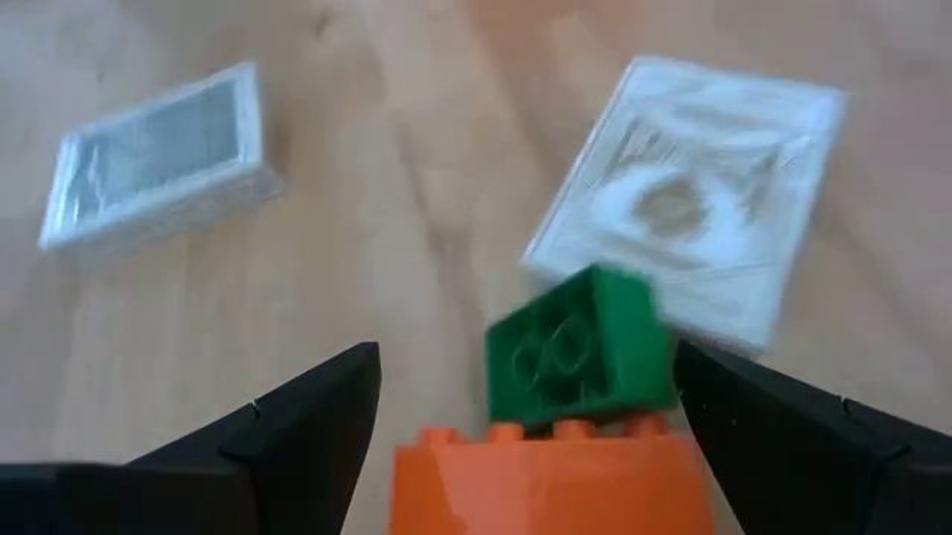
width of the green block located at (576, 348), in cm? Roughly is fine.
3 cm.
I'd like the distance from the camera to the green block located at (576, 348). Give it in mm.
113 mm.
